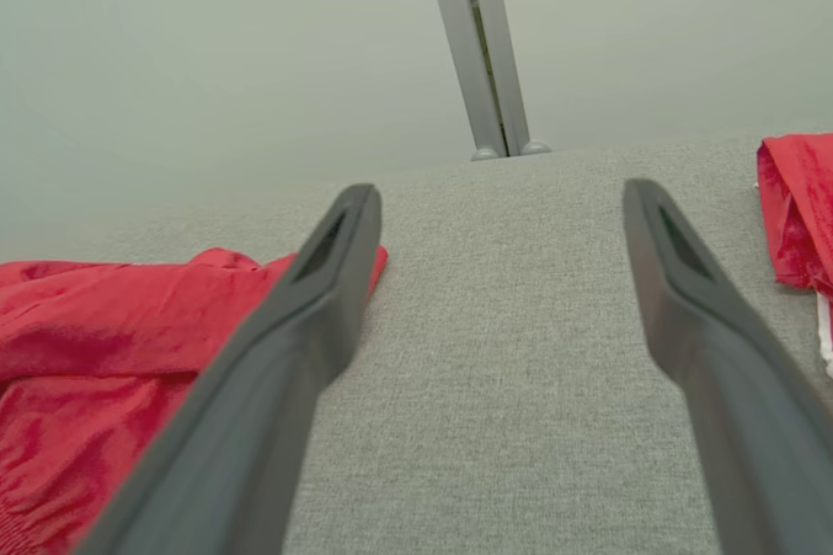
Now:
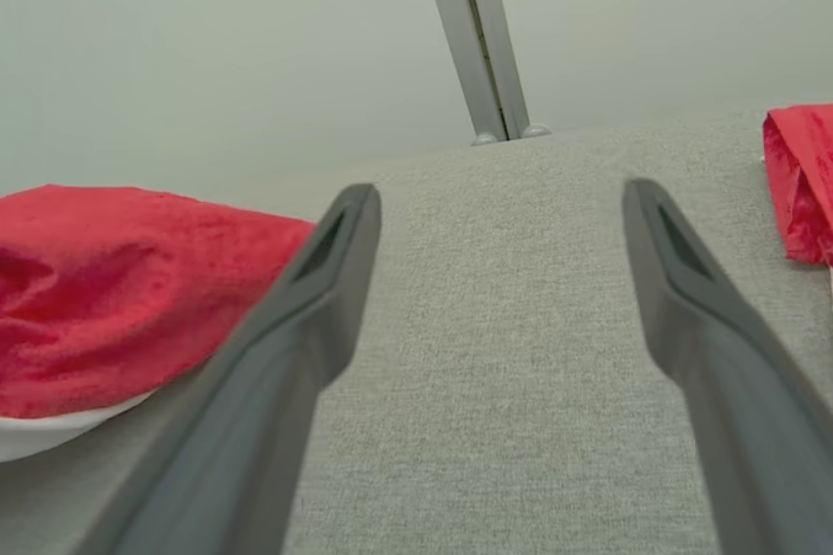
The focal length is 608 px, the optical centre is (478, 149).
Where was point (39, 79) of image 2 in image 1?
[47, 78]
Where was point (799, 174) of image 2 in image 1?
[789, 201]
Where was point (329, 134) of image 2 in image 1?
[331, 143]
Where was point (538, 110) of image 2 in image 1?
[538, 128]
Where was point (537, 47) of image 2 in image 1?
[539, 65]
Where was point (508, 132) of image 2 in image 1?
[509, 148]
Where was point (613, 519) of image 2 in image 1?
[601, 528]
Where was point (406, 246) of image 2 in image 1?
[407, 258]
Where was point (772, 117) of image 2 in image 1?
[766, 145]
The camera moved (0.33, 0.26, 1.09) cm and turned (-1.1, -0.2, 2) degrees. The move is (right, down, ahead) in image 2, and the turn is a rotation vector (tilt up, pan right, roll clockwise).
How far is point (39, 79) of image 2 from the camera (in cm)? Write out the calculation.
Same point in image 1: (47, 78)
Lens distortion: small
With the camera's turn undone = (47, 78) rotated by (1.1, 0.2, -2) degrees = (47, 81)
Parallax in x = 47 - 39 = 8 px, too small to triangulate
Depth by eye ~ 88.8 cm
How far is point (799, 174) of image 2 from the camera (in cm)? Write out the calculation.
Same point in image 1: (789, 201)
Lens distortion: small
With the camera's turn undone = (789, 201) rotated by (1.1, 0.2, -2) degrees = (793, 178)
Parallax in x = 793 - 799 = -6 px, too small to triangulate
Depth by eye ~ 28.8 cm
